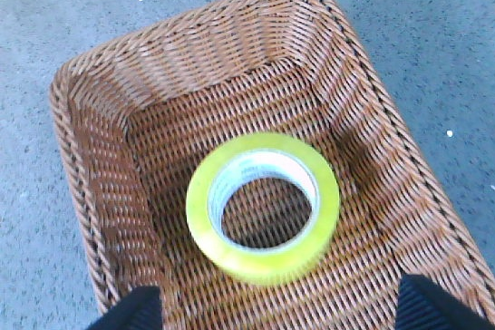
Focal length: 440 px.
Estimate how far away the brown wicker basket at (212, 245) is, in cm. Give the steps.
Physical span ≈ 24.4 cm
Opposite edges: (94, 287), (430, 170)
Span in the image = sqrt((430 - 94)^2 + (287 - 170)^2) = 356 px
Distance from the camera = focal length * physical span / span in the image = 440 * 24.4 / 356 = 30.2 cm
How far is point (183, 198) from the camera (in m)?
0.379
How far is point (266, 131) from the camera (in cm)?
39.7
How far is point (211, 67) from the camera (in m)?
0.403
